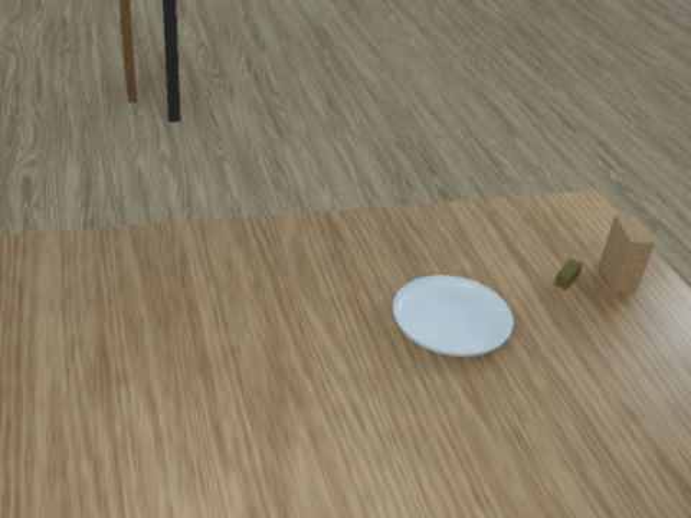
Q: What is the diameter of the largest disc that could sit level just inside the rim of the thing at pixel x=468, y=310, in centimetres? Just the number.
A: 16
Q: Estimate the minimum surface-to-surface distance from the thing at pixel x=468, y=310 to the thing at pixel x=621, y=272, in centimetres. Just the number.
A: 18
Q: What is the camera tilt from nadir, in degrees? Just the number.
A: 54
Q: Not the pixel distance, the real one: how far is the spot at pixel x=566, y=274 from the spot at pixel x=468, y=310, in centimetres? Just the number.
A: 17
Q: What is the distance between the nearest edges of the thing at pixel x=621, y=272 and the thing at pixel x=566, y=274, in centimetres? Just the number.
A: 4
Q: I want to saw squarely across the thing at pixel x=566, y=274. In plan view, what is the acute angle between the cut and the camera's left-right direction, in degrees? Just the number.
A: 31
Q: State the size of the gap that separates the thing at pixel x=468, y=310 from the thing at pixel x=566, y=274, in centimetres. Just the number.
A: 11
